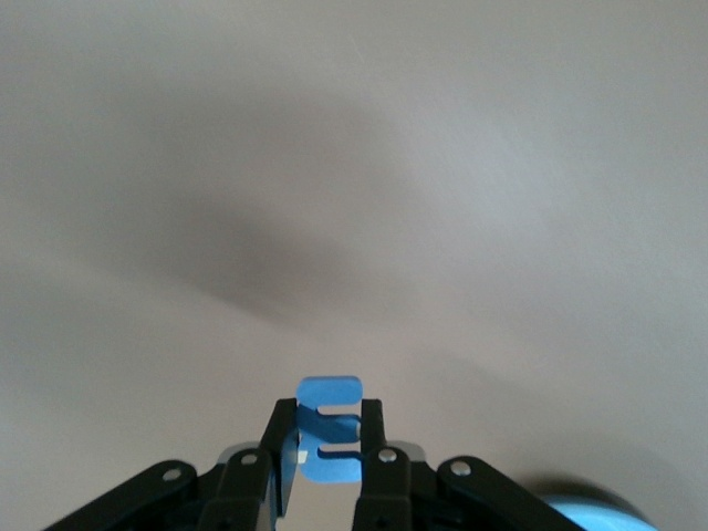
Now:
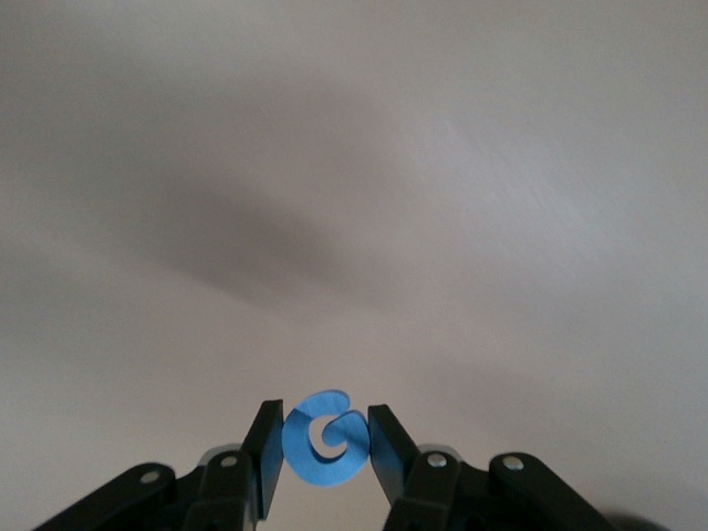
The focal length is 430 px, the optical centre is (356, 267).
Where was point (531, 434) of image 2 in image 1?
[455, 382]
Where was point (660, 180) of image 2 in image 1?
[581, 86]
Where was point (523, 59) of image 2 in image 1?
out of view
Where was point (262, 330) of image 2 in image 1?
[153, 262]
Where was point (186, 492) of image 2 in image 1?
on the gripper
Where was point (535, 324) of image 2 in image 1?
[452, 255]
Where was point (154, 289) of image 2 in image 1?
[31, 215]
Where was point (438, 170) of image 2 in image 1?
[333, 75]
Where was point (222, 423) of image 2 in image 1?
[117, 369]
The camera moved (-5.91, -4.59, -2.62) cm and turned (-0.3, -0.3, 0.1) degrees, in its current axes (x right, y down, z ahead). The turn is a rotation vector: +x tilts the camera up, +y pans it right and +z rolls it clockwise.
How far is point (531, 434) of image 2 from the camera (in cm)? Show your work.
Same point in image 1: (455, 382)
Lens distortion: small
With the camera's turn undone = (455, 382) rotated by (0.3, 0.3, -0.1) degrees = (457, 380)
Parallax in x = 457 − 531 = -74 px
Pixels from centre = 457 − 356 = 101 px
Depth = (focal length × move right − pixels from centre × move ahead) ÷ parallax = (430 × (-5.91) − 101 × (-2.62)) ÷ (-74) = (-2541.3 − (-264.62)) ÷ (-74) = -2276.68 ÷ (-74) = 30.8 cm
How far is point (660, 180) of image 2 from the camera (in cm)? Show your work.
Same point in image 1: (581, 86)
Lens distortion: small
With the camera's turn undone = (581, 86) rotated by (0.3, 0.3, -0.1) degrees = (584, 82)
Parallax in y = 82 − 180 = -98 px
Pixels from centre = 82 − 267 = -185 px
Depth = (focal length × move down − pixels from centre × move ahead) ÷ parallax = (430 × (-4.59) − (-185) × (-2.62)) ÷ (-98) = (-1973.7 − 484.7) ÷ (-98) = -2458.4 ÷ (-98) = 25.1 cm
